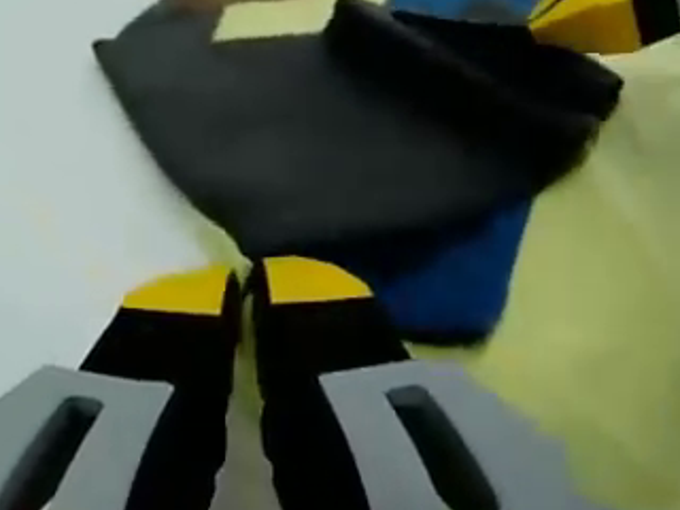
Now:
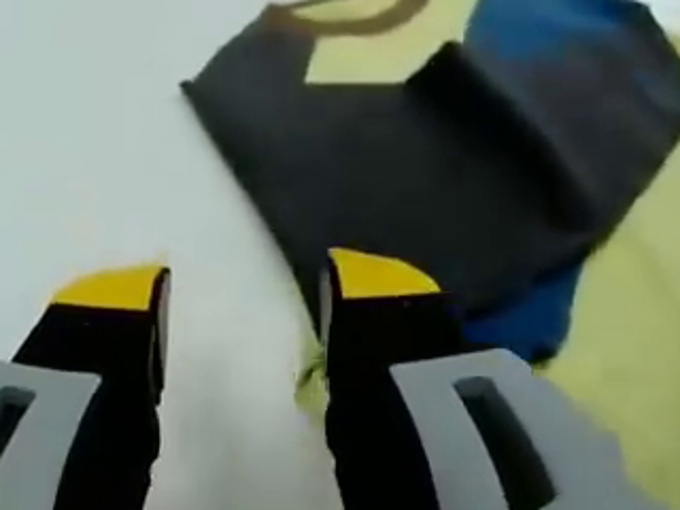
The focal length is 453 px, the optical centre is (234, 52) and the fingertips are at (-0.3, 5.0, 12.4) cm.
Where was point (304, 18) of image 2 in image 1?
out of view
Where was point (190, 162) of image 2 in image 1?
[99, 123]
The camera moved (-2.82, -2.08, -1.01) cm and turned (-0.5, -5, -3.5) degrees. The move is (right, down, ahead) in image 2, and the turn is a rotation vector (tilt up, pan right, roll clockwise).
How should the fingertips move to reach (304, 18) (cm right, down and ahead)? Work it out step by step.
Match in image 1: out of view, so can't triangulate
Depth ≈ 29.5 cm
Right of the camera = (x - centre x) · depth / focal length = (304 - 234) · 29.5 / 453 = 4.6 cm
Down from the camera = (y - centre y) · depth / focal length = (18 - 52) · 29.5 / 453 = -2.2 cm
Offset = (right, down, depth) - fingertips = (4.6, -2.2, 29.5) - (-0.3, 5.0, 12.4) = (4.9, -7.2, 17.1) cm
If I closed now, would that point be between the fingertips? no
